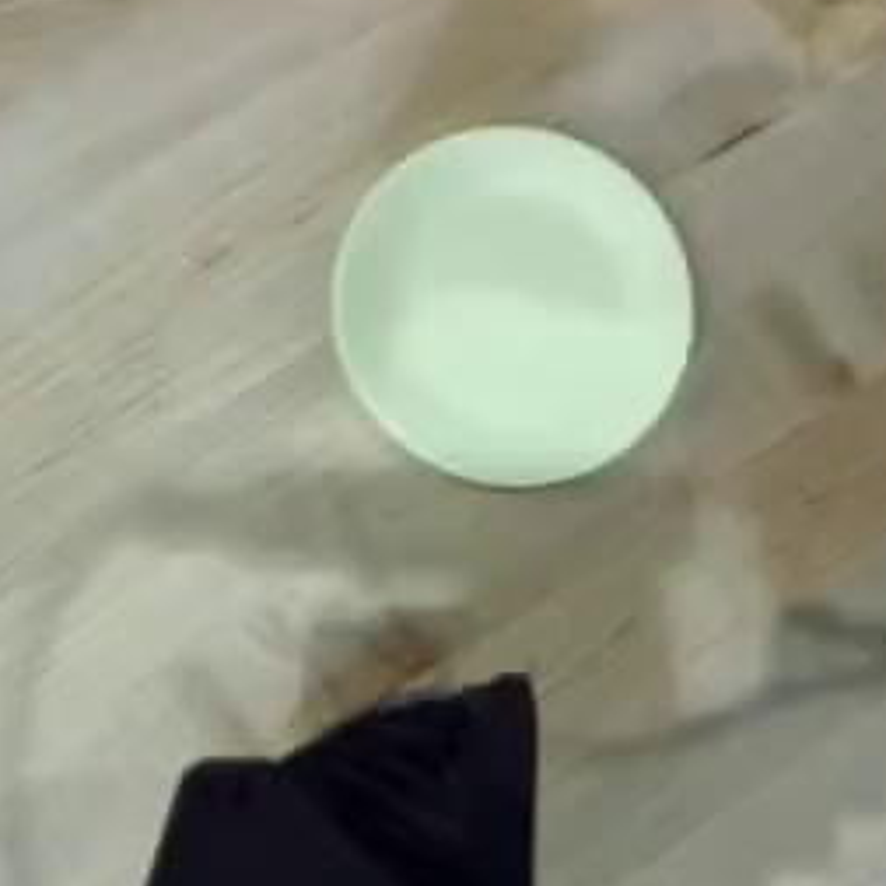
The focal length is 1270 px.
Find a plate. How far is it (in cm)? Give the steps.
Pixel: (513, 306)
Edges: (330, 308), (695, 308)
Size in the image = 695 − 330 = 365 px
True size ≈ 11.6 cm
Depth = focal length × true size / size in the image = 1270 × 11.6 / 365 = 40.4 cm
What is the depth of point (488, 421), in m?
0.408
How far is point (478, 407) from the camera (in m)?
0.408
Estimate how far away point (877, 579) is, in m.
0.426
